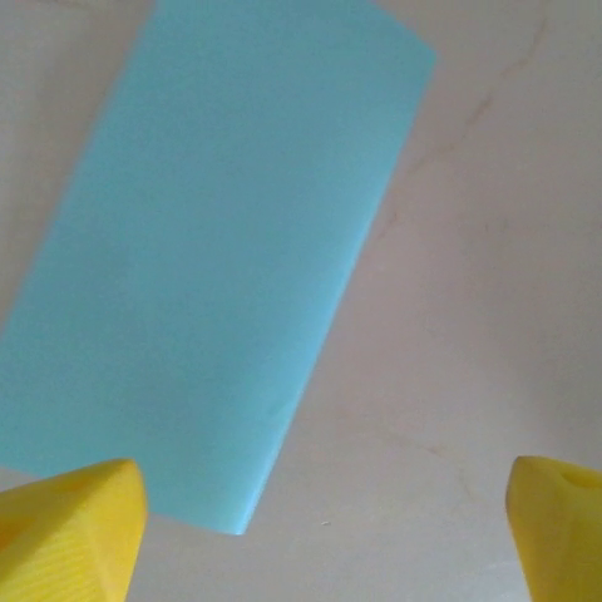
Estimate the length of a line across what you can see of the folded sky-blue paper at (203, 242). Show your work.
Actual size ≈ 9.9 cm
Opposite edges: (70, 188), (339, 298)
Apparent size = √((339 - 70)² + (298 - 188)²) = 291 px
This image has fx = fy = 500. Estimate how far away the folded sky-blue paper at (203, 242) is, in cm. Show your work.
Distance = focal length · actual size / apparent size = 500 · 9.9 / 291 = 17.0 cm
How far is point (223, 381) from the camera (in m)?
0.177
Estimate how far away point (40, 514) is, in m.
0.070
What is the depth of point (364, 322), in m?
0.193
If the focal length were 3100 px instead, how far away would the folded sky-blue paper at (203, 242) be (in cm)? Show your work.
Distance = focal length · actual size / apparent size = 3100 · 9.9 / 291 = 105.5 cm
